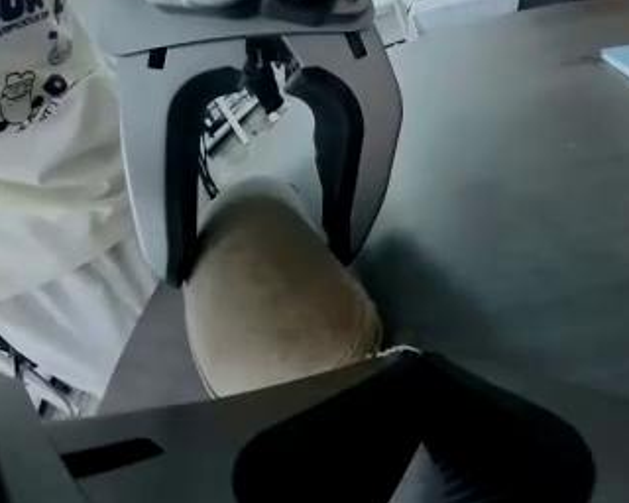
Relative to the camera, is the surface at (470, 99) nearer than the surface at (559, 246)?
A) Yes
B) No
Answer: B
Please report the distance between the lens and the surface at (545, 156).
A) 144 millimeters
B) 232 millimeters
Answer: A
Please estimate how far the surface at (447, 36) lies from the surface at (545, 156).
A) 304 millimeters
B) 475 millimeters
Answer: B
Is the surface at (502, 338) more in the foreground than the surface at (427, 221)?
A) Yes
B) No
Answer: A
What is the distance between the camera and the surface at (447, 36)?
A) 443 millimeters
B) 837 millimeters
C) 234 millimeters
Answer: A
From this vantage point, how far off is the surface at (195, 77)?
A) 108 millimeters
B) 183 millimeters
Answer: A
